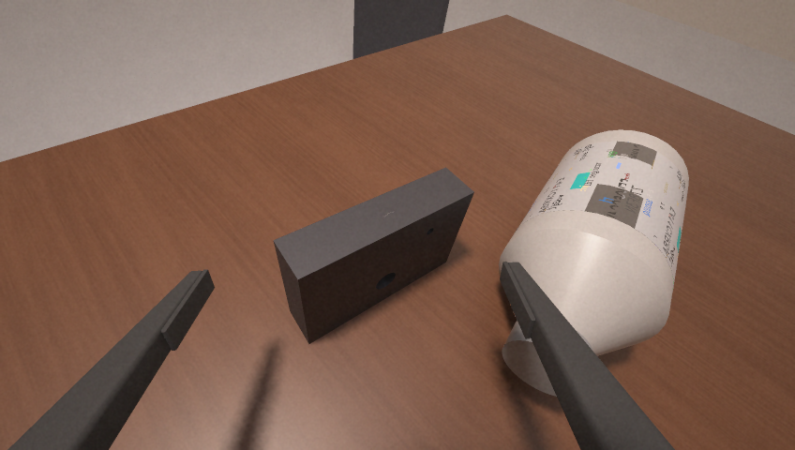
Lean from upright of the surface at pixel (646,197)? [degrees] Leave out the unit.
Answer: 82
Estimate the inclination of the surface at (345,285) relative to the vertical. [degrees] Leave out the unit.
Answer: 0
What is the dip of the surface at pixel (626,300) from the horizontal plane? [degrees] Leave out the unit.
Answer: 46
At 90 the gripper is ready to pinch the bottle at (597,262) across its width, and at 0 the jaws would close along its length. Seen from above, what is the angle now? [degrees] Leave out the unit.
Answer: 53
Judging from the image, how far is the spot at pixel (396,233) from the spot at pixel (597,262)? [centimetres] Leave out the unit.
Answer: 7.7
